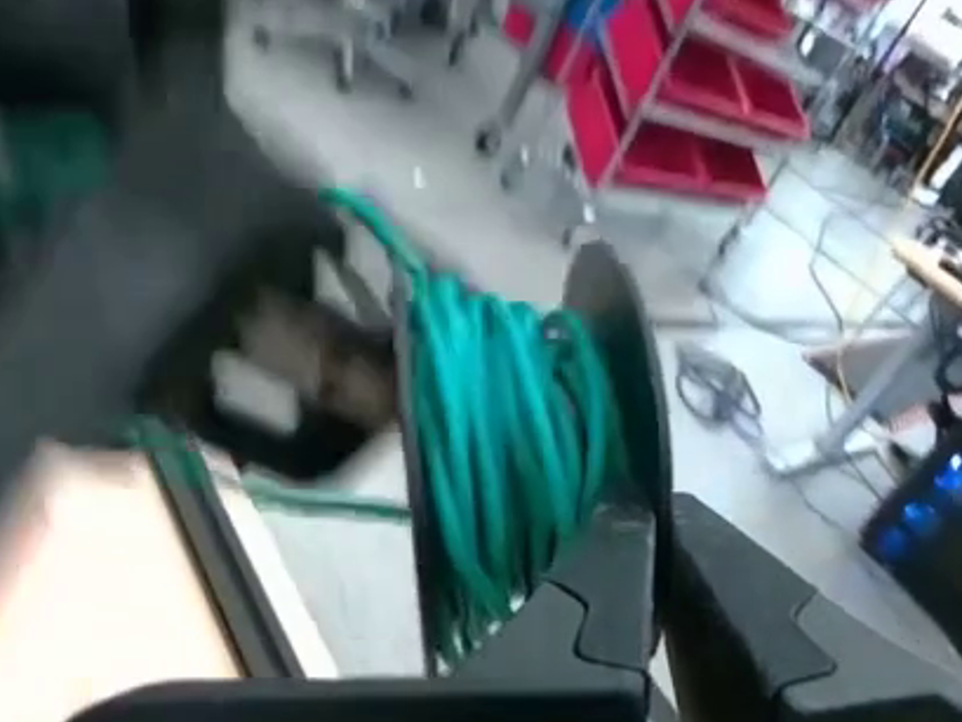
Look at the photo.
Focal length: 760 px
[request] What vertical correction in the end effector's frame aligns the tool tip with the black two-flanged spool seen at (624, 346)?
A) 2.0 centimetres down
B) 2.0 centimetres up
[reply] B)
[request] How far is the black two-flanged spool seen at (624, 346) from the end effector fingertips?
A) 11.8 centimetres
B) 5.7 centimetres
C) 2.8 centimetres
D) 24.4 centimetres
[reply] C)
